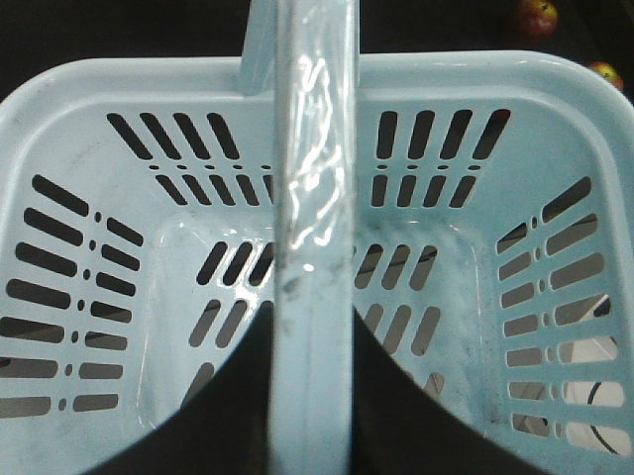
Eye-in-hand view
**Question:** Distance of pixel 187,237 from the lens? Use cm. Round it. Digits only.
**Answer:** 34

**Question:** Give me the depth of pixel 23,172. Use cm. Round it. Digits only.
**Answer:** 22

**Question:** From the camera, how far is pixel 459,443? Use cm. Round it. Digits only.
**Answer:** 6

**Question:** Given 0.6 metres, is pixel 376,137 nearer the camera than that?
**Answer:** Yes.

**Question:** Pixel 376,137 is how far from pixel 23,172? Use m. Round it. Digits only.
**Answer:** 0.16

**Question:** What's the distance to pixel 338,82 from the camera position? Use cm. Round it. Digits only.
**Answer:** 9

